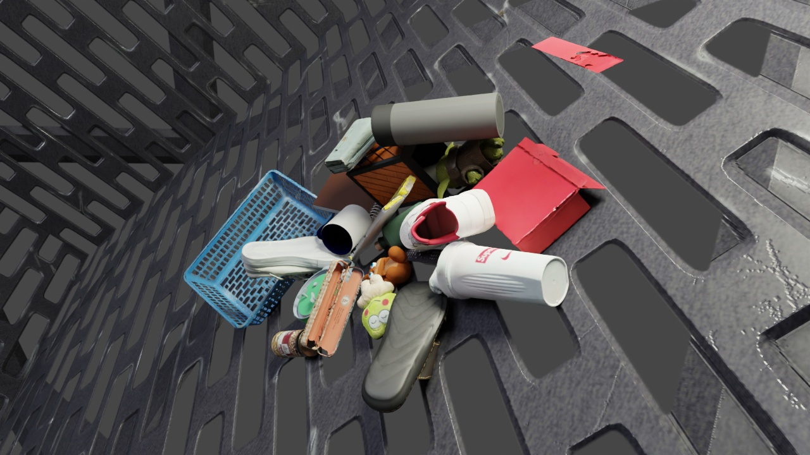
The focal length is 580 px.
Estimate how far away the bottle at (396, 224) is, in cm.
117.1
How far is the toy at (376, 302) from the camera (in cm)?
106.9
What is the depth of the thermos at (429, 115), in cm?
110.3
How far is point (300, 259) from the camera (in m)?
1.266
